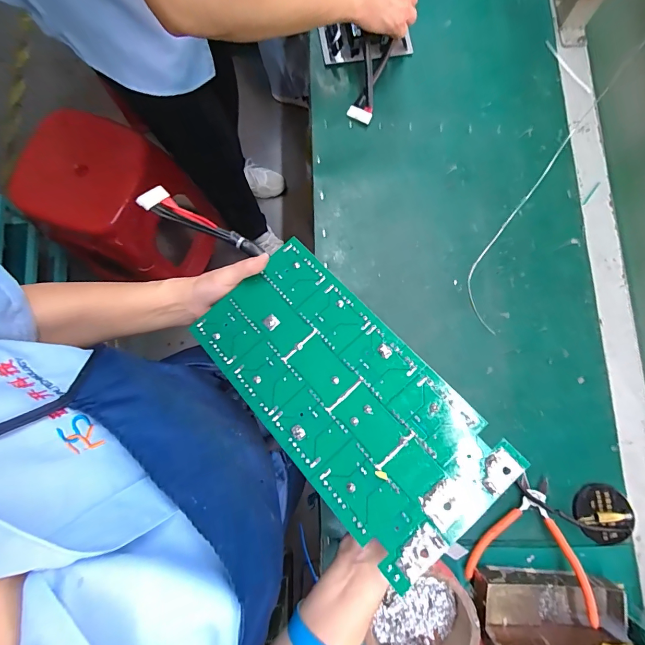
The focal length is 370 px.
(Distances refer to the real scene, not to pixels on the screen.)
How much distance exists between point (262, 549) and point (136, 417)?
0.123 meters

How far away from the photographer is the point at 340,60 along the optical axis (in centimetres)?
56.9

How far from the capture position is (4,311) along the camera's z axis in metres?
0.308

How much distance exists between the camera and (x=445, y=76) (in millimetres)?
574

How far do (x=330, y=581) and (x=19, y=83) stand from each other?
5.907 feet

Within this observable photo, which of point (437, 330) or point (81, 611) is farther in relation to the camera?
point (437, 330)

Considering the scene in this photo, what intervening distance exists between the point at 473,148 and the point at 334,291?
372mm

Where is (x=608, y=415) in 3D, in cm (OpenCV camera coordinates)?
(37.2, 12.0, 47.8)

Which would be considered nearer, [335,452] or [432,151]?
[335,452]

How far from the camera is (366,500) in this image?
0.294m

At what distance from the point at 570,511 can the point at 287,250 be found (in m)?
0.472

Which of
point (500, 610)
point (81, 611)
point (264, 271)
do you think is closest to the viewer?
point (81, 611)

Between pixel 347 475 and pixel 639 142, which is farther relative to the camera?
pixel 639 142

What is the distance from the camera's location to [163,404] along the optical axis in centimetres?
25.9

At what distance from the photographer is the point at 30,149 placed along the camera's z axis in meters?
0.788

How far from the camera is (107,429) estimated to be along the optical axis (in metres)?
0.225

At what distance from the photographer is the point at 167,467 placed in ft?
0.742

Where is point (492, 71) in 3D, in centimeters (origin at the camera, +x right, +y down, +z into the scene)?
(26.8, -39.5, 57.9)

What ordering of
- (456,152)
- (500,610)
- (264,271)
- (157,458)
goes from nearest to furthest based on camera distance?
(157,458) → (264,271) → (500,610) → (456,152)

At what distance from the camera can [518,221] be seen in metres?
0.534

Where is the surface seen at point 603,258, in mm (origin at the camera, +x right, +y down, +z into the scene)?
(398, -90, 521)

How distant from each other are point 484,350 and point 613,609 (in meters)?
0.329

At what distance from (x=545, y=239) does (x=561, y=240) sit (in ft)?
0.071
